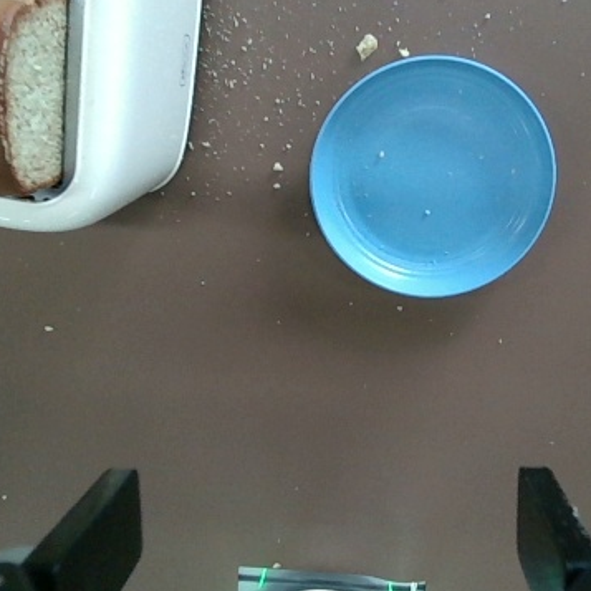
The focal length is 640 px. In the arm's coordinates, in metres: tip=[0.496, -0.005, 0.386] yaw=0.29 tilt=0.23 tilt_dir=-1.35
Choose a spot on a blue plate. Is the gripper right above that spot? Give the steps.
Blue plate: pixel (434, 164)
Where the gripper would land: (365, 168)
Offset right in the picture: about 0.057 m
Offset up in the picture: about 0.002 m
Picture right, in the arm's axes = (cos(yaw), sin(yaw)) = (cos(0.29), sin(0.29)) = (0.958, 0.286)
Picture up, in the arm's axes = (-sin(yaw), cos(yaw)) = (-0.286, 0.958)
Move = offset right * picture right + offset up * picture up = 0.057 * (0.958, 0.286) + 0.002 * (-0.286, 0.958) = (0.054, 0.018) m
Goal = tip + move = (0.496, -0.005) + (0.054, 0.018) = (0.550, 0.013) m
Distance to move = sqrt(0.054^2 + 0.018^2) = 0.057 m
Lined up (within 0.02 m)? 0.057 >= 0.02, so no
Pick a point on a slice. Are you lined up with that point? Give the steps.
Slice: pixel (14, 45)
Where the gripper would land: (365, 168)
Offset right in the picture: about -0.156 m
Offset up in the picture: about 0.106 m
Picture right, in the arm's axes = (cos(yaw), sin(yaw)) = (cos(0.29), sin(0.29)) = (0.958, 0.286)
Picture up, in the arm's axes = (-sin(yaw), cos(yaw)) = (-0.286, 0.958)
Move = offset right * picture right + offset up * picture up = -0.156 * (0.958, 0.286) + 0.106 * (-0.286, 0.958) = (-0.180, 0.057) m
Goal = tip + move = (0.496, -0.005) + (-0.180, 0.057) = (0.316, 0.052) m
Distance to move = sqrt((-0.180)^2 + 0.057^2) = 0.189 m
Lined up (within 0.02 m)? 0.189 >= 0.02, so no
